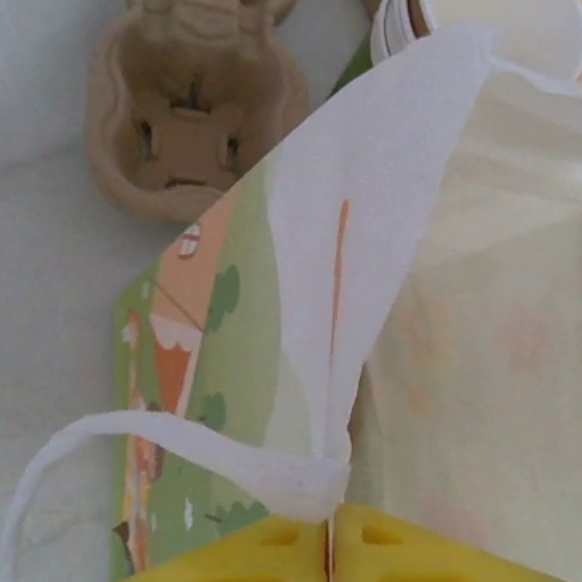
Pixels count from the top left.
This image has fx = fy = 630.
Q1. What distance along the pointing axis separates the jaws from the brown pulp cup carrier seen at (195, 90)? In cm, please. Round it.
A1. about 28 cm

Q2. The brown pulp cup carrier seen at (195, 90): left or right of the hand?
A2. left

